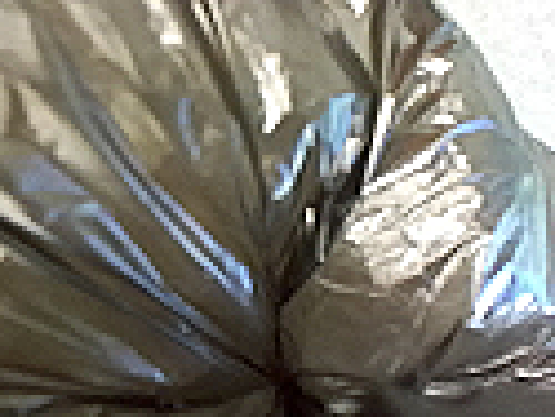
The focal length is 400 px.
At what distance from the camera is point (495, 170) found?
12.2cm

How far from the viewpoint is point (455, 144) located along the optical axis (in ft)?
0.398

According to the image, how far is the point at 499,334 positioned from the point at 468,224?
3.6 centimetres

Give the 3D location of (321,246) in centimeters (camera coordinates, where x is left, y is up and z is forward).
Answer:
(-1.3, -1.2, 12.6)

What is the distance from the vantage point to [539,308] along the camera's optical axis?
0.126 metres

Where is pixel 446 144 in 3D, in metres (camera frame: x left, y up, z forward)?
(-0.049, 0.019, 0.121)

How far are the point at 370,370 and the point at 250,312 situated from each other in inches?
1.59

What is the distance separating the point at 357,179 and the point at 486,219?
3.7cm

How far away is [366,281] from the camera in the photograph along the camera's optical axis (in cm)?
11.9

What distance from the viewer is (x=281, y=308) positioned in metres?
0.130

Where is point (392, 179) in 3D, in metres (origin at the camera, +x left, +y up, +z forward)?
(-0.033, 0.008, 0.120)

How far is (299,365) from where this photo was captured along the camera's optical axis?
0.130 meters

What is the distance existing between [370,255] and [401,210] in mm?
16

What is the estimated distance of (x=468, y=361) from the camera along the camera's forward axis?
0.128m

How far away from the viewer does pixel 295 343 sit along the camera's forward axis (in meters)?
0.128

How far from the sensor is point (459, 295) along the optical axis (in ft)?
0.386

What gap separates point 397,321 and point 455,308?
1.6cm
